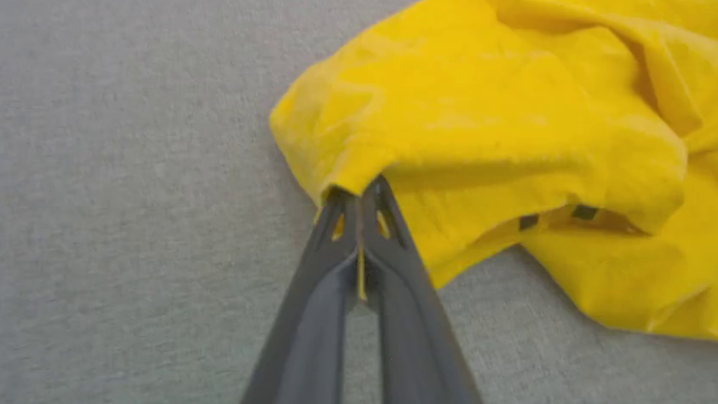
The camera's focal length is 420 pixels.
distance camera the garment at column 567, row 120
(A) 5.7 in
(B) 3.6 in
(A) 5.7 in
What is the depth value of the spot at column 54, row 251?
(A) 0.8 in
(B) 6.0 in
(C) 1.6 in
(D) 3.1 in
(B) 6.0 in
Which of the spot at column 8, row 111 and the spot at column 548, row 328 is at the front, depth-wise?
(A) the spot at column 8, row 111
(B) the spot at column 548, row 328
(B) the spot at column 548, row 328
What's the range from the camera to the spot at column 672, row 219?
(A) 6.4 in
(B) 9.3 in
(A) 6.4 in
